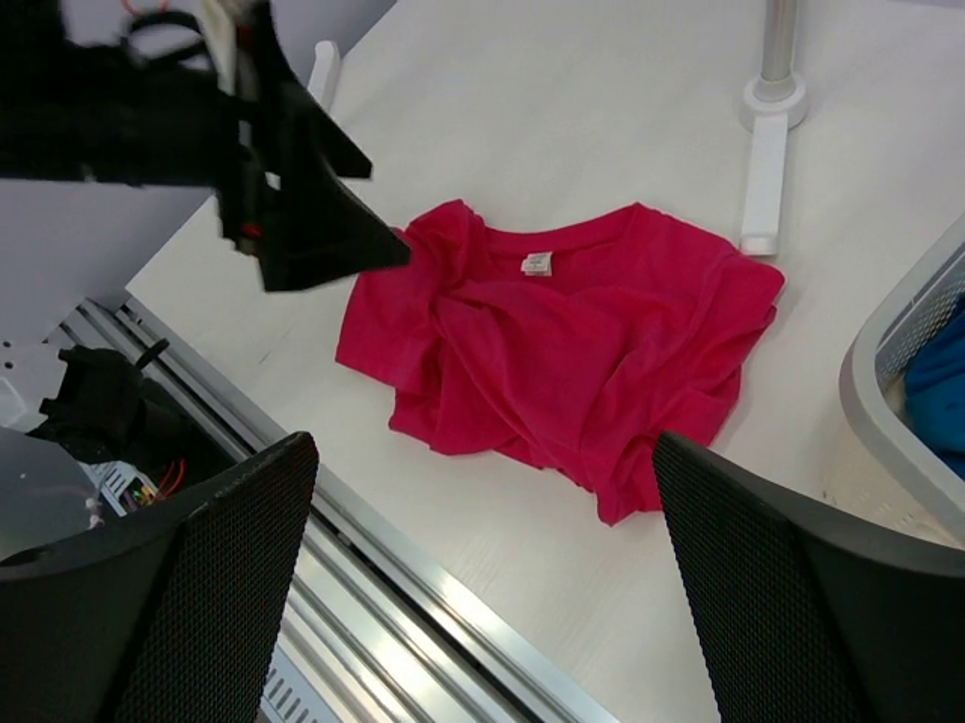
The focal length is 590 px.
Left/right direction to push the blue garment at [937, 372] to the t-shirt at [558, 347]: left.
Pushing the basket at [912, 496] to the blue garment at [937, 372] moves it, in depth from the camera, farther
In this shot, the vertical image direction of the basket at [912, 496] with respect to the white tag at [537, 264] is down.
Left/right direction to push the t-shirt at [558, 347] to the basket at [912, 496]: right.
toward the basket at [912, 496], the camera-relative depth direction for the t-shirt at [558, 347]: closer
